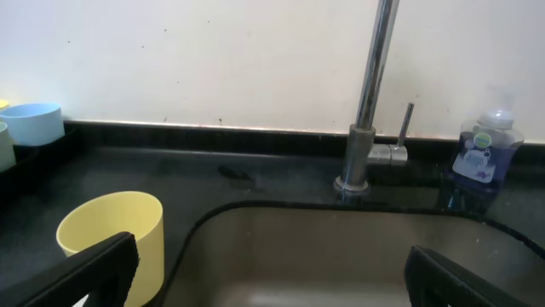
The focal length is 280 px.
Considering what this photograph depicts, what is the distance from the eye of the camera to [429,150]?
0.510 m

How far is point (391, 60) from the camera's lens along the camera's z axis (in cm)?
46.3

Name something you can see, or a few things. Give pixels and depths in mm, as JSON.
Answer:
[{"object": "blue soap bottle", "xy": [483, 148], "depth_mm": 436}]

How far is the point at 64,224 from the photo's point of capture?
0.215 m

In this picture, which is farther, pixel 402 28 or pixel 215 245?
pixel 402 28

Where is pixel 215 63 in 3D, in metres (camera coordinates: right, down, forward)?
(-0.092, -0.155, 0.466)

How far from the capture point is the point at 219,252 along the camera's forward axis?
0.382 meters

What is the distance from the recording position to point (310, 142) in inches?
19.91

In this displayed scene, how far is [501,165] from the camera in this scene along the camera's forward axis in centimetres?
44.1

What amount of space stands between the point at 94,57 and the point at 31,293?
1.685 feet

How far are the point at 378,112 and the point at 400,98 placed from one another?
0.044 m

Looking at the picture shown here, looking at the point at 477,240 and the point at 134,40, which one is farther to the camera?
the point at 134,40

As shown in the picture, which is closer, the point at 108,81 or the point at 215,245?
the point at 215,245

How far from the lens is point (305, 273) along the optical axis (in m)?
0.444

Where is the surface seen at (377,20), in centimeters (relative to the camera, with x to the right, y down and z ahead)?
(13.2, -16.9, 34.4)

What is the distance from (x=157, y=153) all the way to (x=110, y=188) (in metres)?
0.119

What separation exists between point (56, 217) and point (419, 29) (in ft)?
1.920

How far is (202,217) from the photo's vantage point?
1.176ft
